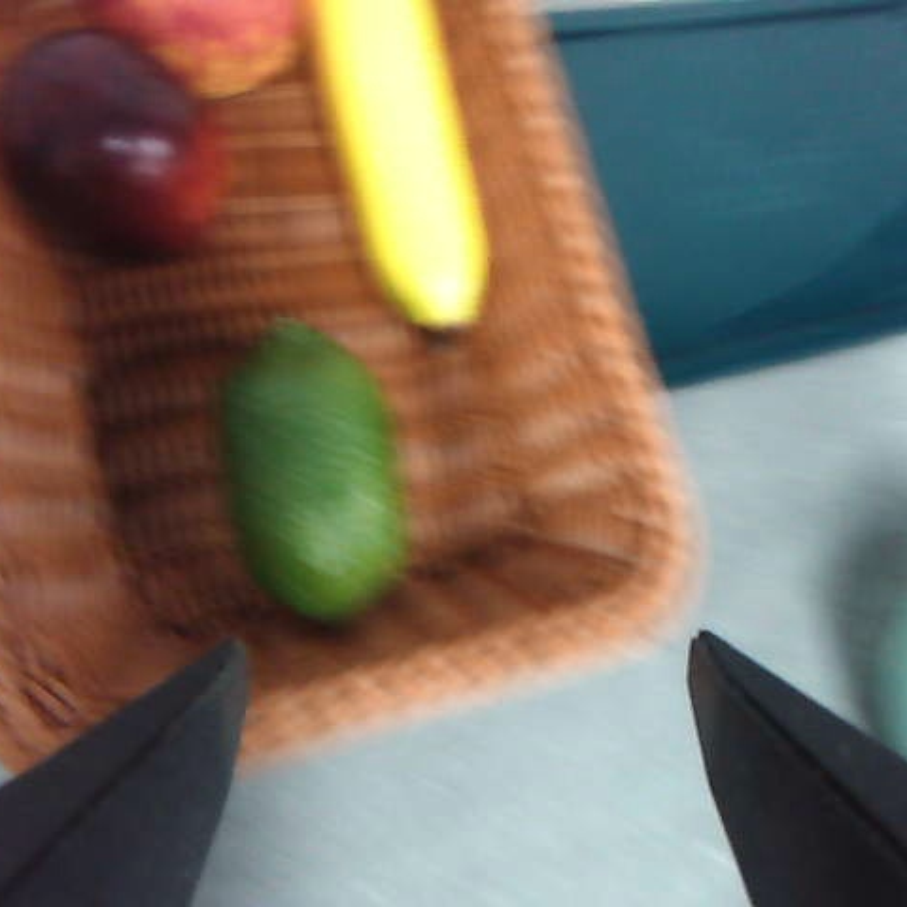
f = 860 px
longest dimension the avocado
(Unit: centimeters) Just the number. Answer: 8.8
What's the grasp width for the avocado (centimeters)? Just the number. Answer: 4.8
What's the camera depth reading for the basket (centimeters)? Just the number. Answer: 25.7
